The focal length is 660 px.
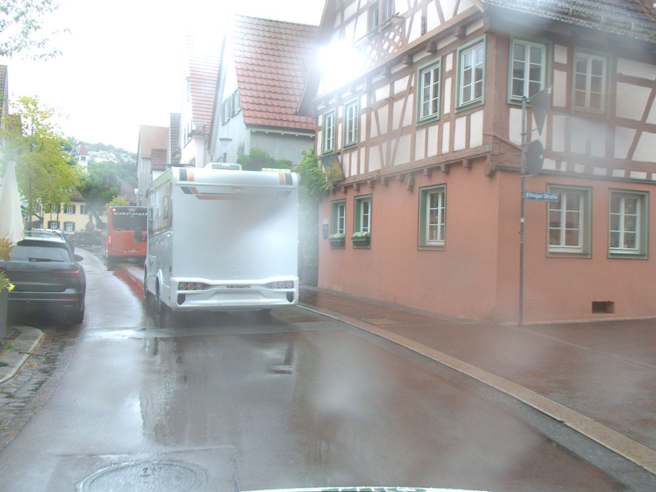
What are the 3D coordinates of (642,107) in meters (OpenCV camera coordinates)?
(6.39, -2.68, 13.34)

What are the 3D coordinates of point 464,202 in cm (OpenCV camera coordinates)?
(271, -82, 1305)

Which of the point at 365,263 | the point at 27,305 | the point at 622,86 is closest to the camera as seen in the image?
the point at 27,305

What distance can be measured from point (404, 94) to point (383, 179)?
2.01m

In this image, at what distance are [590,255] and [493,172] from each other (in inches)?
102

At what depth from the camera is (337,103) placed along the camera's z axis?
1877cm

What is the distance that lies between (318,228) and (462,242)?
790 centimetres

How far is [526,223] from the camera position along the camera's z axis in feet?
39.5

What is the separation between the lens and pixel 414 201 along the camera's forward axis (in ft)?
48.7

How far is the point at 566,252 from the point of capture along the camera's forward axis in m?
12.6

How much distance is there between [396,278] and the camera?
15.6 metres

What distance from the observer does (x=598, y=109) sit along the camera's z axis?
512 inches

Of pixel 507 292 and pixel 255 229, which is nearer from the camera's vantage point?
pixel 255 229

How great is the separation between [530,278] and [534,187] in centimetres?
163

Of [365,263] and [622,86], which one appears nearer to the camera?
[622,86]

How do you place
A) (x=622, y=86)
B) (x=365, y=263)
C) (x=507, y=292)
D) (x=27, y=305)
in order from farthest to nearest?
(x=365, y=263) → (x=622, y=86) → (x=507, y=292) → (x=27, y=305)

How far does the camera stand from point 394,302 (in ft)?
51.2

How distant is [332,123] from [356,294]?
4.95 m

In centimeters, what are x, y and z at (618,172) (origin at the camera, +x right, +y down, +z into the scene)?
(581, -140, 1315)

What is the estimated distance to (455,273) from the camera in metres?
13.3

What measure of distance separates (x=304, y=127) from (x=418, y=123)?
543 inches

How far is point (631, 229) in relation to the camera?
13.6 metres
